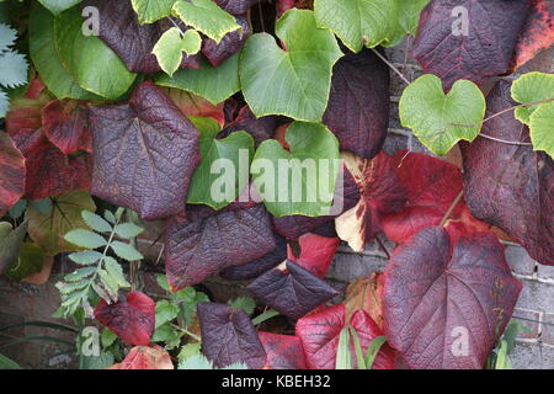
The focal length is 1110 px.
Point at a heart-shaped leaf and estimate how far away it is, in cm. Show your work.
Position in the image: (447, 299)
Edge pixels: (420, 368), (474, 234)
Span in pixels = √((474 − 420)² + (368 − 234)²) = 144 px
Actual span ≈ 26.0 cm
Distance from the camera = focal length × actual span ÷ span in pixels = 1110 × 26.0 ÷ 144 = 200.4 cm
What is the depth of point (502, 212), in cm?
196.0
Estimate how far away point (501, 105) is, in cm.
196.2
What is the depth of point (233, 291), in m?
2.335
